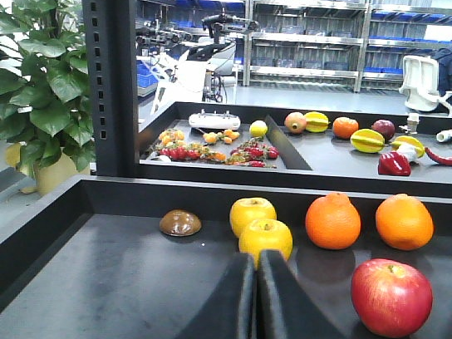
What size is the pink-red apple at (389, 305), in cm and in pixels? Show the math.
Actual span ≈ 9.3 cm
Edge pixels: (385, 337), (396, 262)
Span in pixels = √((396 - 385)² + (337 - 262)²) = 76 px
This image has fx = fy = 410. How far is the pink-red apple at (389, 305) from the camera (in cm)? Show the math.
Distance = focal length · actual span / span in pixels = 410 · 9.3 / 76 = 50.2 cm
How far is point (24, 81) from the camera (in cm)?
206.8
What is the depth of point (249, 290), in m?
0.092
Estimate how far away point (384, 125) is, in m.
1.449
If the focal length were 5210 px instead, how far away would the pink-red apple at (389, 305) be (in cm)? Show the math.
Distance = focal length · actual span / span in pixels = 5210 · 9.3 / 76 = 637.5 cm
